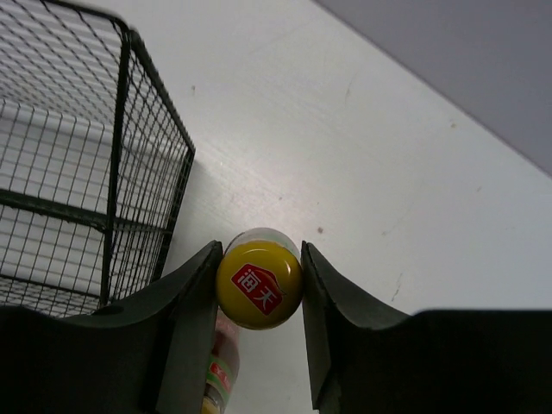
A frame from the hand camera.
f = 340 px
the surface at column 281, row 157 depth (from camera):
14.7 inches
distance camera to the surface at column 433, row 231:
15.4 inches
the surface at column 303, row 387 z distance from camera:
14.2 inches
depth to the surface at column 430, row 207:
15.4 inches
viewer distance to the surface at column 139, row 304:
3.2 inches
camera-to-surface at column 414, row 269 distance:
15.1 inches
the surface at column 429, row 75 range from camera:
15.2 inches
